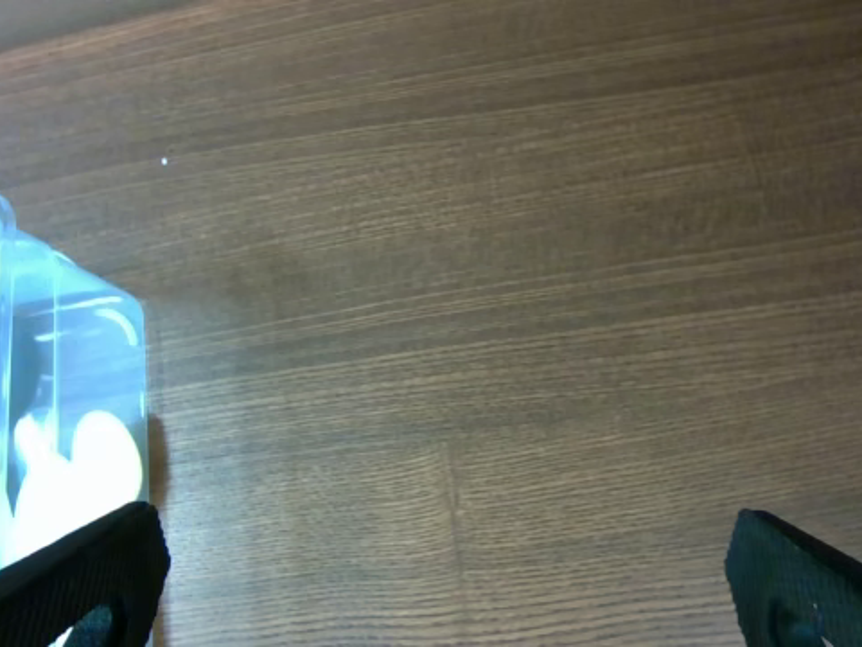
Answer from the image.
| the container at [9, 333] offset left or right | Left 22 cm. |
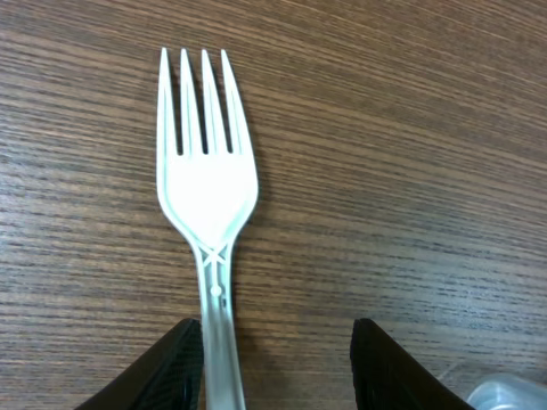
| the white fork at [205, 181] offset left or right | Left 2 cm. |
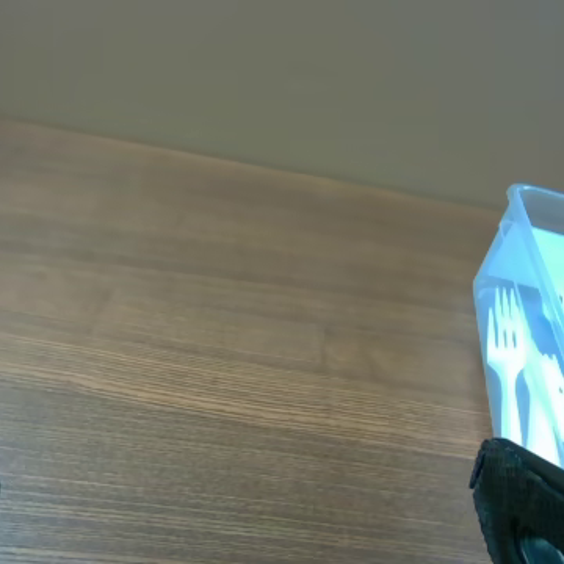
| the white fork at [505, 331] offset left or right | Right 20 cm. |
